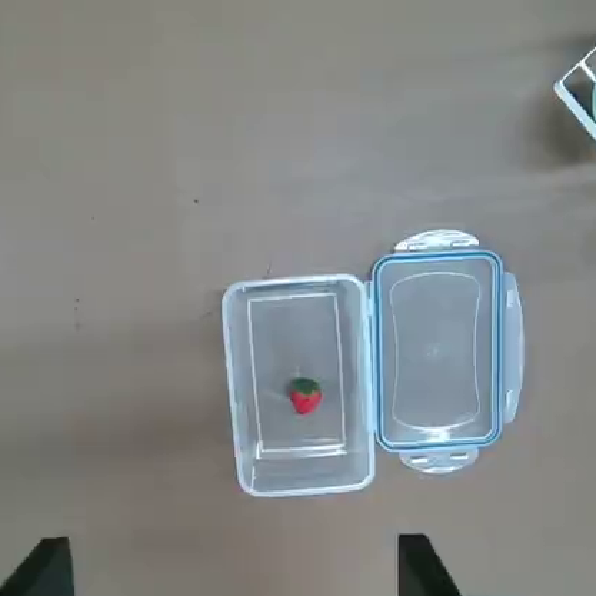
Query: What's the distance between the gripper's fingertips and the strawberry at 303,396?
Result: about 39.4 centimeters
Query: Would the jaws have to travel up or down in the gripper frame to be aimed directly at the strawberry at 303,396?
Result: down
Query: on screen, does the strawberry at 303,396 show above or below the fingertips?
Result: above
